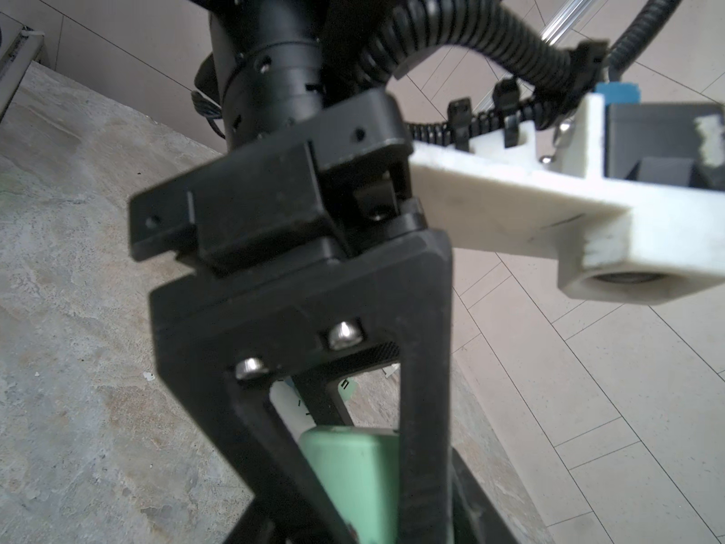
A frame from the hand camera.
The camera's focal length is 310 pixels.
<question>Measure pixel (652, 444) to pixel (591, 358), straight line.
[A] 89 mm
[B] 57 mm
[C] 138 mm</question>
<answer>[C] 138 mm</answer>
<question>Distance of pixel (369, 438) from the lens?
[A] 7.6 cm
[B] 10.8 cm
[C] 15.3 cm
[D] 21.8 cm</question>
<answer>[A] 7.6 cm</answer>
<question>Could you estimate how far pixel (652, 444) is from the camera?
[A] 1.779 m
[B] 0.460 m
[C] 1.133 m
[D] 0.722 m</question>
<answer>[B] 0.460 m</answer>
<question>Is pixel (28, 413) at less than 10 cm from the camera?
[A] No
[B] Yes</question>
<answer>[A] No</answer>
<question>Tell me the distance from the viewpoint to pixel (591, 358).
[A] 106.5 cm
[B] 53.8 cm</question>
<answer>[B] 53.8 cm</answer>
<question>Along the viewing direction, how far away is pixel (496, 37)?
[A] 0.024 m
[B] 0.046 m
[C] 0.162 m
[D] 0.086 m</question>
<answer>[D] 0.086 m</answer>
